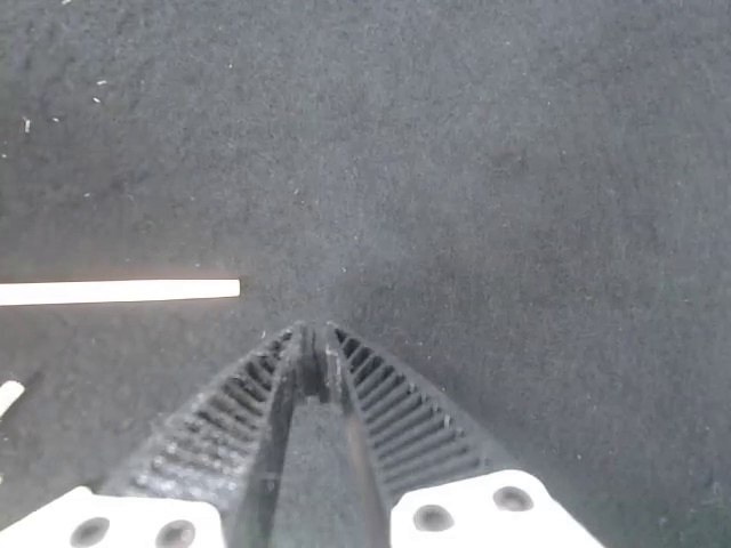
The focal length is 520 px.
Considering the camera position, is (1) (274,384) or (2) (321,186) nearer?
(1) (274,384)

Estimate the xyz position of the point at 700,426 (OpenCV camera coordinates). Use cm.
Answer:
(9.5, 4.5, 14.5)

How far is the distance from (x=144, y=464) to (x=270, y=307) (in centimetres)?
6.9

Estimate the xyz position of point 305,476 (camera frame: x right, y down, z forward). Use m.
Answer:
(-0.015, 0.058, 0.144)

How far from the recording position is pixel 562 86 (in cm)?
15.7

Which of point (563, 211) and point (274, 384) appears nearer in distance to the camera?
point (274, 384)

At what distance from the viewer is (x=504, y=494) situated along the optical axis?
0.261ft

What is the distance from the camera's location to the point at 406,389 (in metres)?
0.105

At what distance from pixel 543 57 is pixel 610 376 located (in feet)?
0.315

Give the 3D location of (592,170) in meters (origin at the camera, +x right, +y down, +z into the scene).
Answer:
(0.069, -0.028, 0.153)

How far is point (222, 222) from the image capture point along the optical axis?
0.502 ft

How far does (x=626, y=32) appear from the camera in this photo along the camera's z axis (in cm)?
15.8

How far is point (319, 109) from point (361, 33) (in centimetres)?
2.7

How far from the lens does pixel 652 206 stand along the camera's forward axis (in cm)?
15.2

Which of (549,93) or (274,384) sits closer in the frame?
(274,384)

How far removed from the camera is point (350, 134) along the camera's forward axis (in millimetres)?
156

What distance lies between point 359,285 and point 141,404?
0.070m

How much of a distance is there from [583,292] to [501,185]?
3.9 centimetres

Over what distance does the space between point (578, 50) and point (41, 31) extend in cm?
16.6

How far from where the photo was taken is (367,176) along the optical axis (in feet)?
0.505

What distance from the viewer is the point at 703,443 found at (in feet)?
0.473
